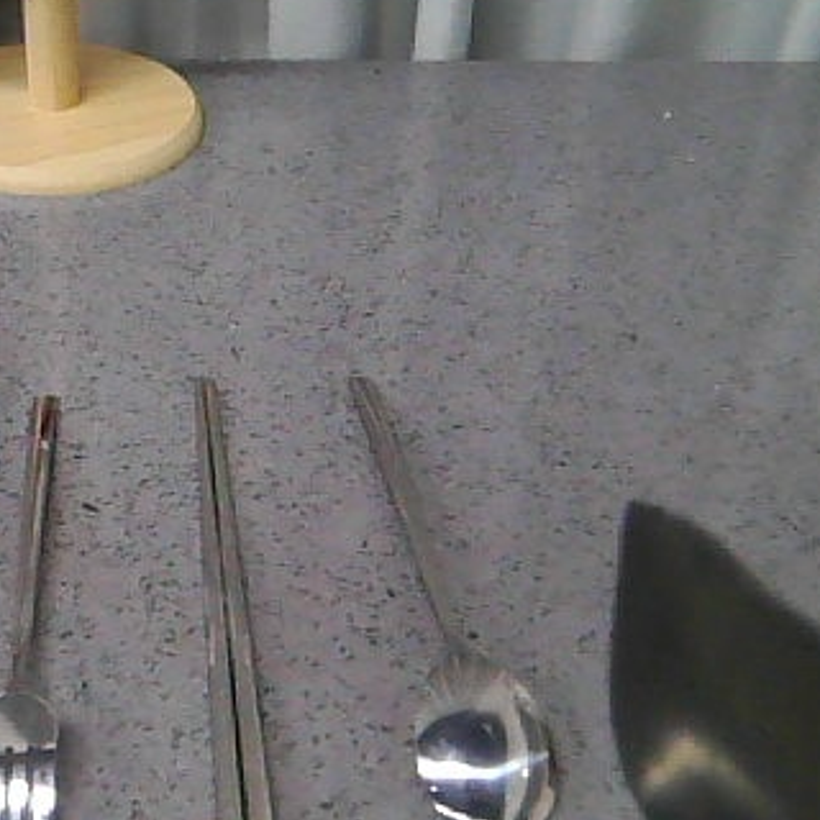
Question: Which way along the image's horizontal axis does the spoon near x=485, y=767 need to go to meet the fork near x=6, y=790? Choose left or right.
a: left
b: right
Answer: a

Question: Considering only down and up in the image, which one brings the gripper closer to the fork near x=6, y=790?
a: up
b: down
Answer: b

